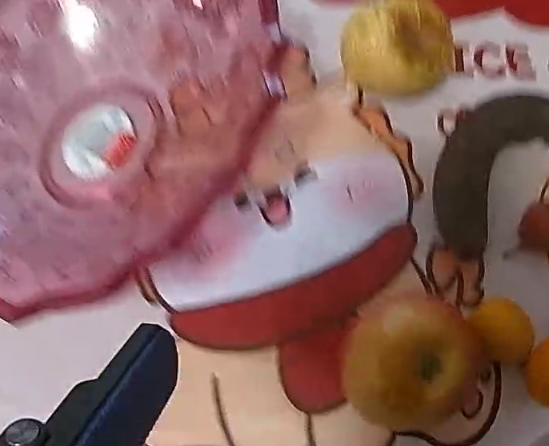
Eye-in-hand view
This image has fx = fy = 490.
Which one is closer to the lens, the apple seen at (413, 362) or the pink bowl seen at (78, 137), in this image?

The apple

Of the spot at (202, 58) and the spot at (488, 186), which is a longer way from the camera?

The spot at (202, 58)

What distance is the spot at (326, 215) from the camera at?

Approximately 11.2 inches

How far is the spot at (417, 94) from where the picture was taken?

Approximately 12.2 inches

Answer this for the image: the spot at (366, 17) closer to the camera than the spot at (143, 150)? Answer yes or no.

Yes

From this vantage point, how far off is the spot at (152, 127)?

Approximately 12.7 inches

